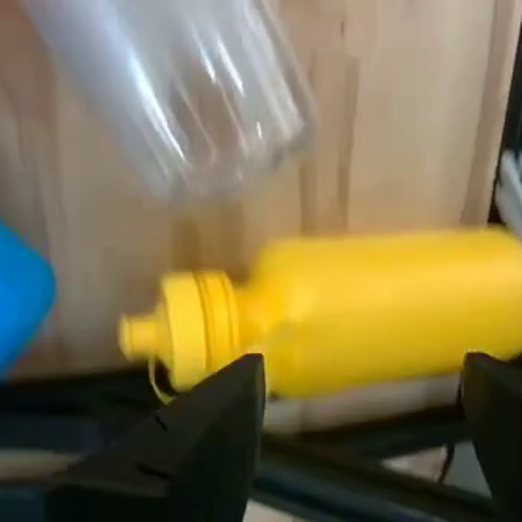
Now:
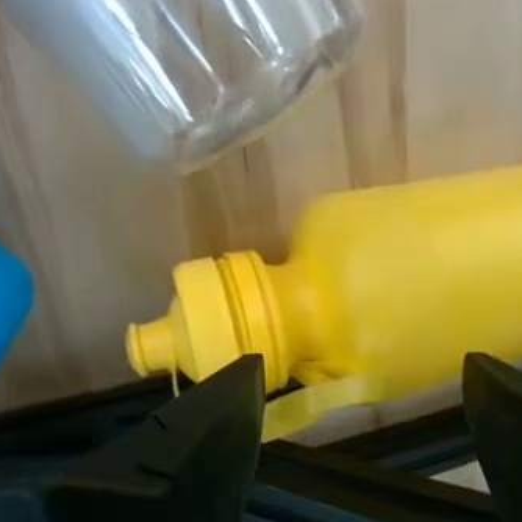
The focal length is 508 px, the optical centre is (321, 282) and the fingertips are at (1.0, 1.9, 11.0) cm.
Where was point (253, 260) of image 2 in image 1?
[223, 279]
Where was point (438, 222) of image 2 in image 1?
[360, 268]
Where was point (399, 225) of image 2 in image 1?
[332, 267]
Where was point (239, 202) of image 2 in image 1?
[213, 231]
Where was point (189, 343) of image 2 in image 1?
[170, 338]
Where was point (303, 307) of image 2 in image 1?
[257, 320]
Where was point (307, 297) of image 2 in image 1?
[260, 313]
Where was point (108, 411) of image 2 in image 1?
[96, 389]
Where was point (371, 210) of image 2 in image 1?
[313, 254]
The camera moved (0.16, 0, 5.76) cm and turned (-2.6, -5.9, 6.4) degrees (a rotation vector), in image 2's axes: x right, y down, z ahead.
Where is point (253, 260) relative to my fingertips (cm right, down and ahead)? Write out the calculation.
Match in image 1: (223, 279)
Lens distortion: small
Without the rotation = (223, 279) rotated by (2.6, 5.9, -6.4) degrees = (275, 264)
Shift in x = 275 − 253 = 22 px
Pixels from centre = 275 − 321 = -46 px
Depth = (focal length × move right − pixels from centre × move ahead) ÷ shift = (508 × 0.16 − (-46) × 5.76) ÷ 22 = (81.28 − (-264.96)) ÷ 22 = 346.24 ÷ 22 = 15.7 cm
Right of the camera = (x − centre x) × depth ÷ focal length = (253 − 321) × 15.7 ÷ 508 = -2.1 cm
Down from the camera = (y − centre y) × depth ÷ focal length = (260 − 282) × 15.7 ÷ 508 = -0.7 cm
From the fingertips = (right, down, depth) − fingertips = (-2.1, -0.7, 15.7) − (1.0, 1.9, 11.0) = (-3.1, -2.6, 4.7) cm
Is that point where the fingertips would close? no
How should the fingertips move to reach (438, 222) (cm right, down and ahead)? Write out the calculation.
Match in image 1: (360, 268)
Lens distortion: small
Without the rotation = (360, 268) rotated by (2.6, 5.9, -6.4) degrees = (410, 237)
Shift in x = 410 − 438 = -28 px
Pixels from centre = 410 − 321 = 89 px
Depth = (focal length × move right − pixels from centre × move ahead) ÷ shift = (508 × 0.16 − 89 × 5.76) ÷ (-28) = (81.28 − 512.64) ÷ (-28) = -431.36 ÷ (-28) = 15.4 cm
Right of the camera = (x − centre x) × depth ÷ focal length = (438 − 321) × 15.4 ÷ 508 = 3.5 cm
Down from the camera = (y − centre y) × depth ÷ focal length = (222 − 282) × 15.4 ÷ 508 = -1.8 cm
From the fingertips = (right, down, depth) − fingertips = (3.5, -1.8, 15.4) − (1.0, 1.9, 11.0) = (2.5, -3.7, 4.4) cm
Is that point where the fingertips would close? no
